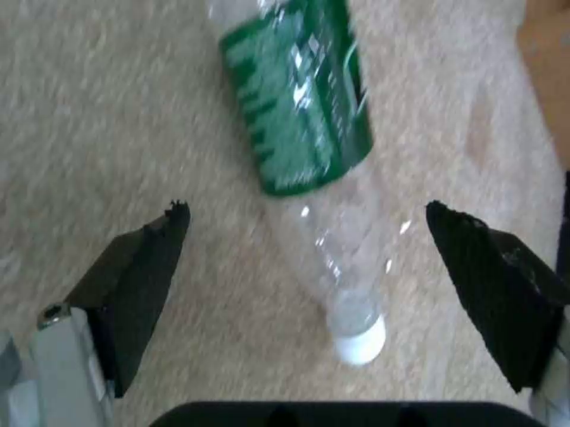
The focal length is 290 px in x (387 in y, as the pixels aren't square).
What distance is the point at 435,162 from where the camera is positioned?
25.3cm

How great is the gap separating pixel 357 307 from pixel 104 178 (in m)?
0.13

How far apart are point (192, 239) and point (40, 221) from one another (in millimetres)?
56

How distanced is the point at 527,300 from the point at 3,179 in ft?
0.55

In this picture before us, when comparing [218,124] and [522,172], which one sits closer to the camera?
[218,124]

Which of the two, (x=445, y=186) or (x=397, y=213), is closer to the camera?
(x=397, y=213)

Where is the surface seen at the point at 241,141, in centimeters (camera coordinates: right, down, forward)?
(-2.3, -2.9, 15.3)

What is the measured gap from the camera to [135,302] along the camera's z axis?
0.259 feet

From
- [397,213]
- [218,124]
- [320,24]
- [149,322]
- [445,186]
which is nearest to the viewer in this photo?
[149,322]

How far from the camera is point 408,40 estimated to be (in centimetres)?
23.1

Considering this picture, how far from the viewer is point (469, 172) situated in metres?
0.29

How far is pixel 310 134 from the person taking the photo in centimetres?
12.5

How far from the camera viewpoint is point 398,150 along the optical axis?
0.22m

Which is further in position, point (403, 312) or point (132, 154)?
point (403, 312)

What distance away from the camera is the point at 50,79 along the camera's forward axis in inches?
4.27

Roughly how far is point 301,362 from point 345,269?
0.05 meters

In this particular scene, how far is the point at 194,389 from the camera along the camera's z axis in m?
0.14

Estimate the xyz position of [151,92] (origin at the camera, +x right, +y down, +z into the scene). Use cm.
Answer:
(-6.0, -4.0, 12.8)

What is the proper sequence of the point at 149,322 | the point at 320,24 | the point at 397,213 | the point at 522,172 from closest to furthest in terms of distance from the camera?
the point at 149,322
the point at 320,24
the point at 397,213
the point at 522,172

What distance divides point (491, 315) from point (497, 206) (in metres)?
0.31

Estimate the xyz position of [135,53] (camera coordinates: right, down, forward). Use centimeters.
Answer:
(-6.5, -5.2, 12.4)

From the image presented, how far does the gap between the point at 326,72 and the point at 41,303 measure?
0.13 metres

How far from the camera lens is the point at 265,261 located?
0.518 feet
